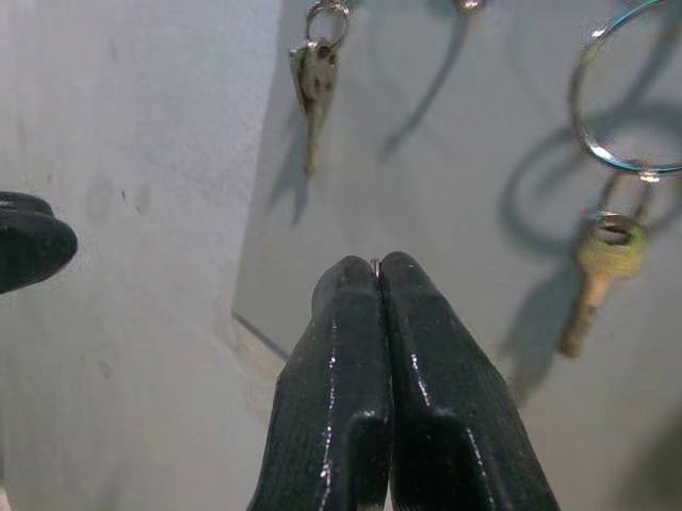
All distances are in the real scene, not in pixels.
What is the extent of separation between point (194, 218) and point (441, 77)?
0.640ft

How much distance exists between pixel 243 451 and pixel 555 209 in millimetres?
230

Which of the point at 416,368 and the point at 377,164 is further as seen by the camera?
the point at 377,164

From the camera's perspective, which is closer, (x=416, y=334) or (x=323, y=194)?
(x=416, y=334)

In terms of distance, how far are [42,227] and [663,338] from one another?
6.70 inches

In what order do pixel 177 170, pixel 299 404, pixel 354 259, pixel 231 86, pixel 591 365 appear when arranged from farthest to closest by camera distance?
pixel 177 170
pixel 231 86
pixel 591 365
pixel 354 259
pixel 299 404

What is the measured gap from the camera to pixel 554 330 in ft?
0.412

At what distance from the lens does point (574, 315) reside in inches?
4.77

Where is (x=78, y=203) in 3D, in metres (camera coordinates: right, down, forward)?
(-0.287, -0.051, 0.470)

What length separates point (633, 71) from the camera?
0.107 m

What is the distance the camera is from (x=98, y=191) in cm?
41.8

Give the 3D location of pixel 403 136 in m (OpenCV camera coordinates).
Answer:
(0.023, -0.042, 0.157)

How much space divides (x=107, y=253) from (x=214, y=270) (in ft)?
0.673

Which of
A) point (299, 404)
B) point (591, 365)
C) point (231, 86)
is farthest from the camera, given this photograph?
point (231, 86)

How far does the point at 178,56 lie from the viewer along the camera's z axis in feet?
0.928

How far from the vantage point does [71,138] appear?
0.468 meters

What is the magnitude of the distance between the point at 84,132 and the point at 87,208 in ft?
0.250

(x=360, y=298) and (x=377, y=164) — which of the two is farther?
(x=377, y=164)

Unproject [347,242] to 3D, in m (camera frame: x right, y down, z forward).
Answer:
(0.003, -0.004, 0.182)

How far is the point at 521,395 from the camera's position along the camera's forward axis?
0.135 meters

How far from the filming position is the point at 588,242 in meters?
0.117

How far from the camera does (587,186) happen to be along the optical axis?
116 mm

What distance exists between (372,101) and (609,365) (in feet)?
0.386
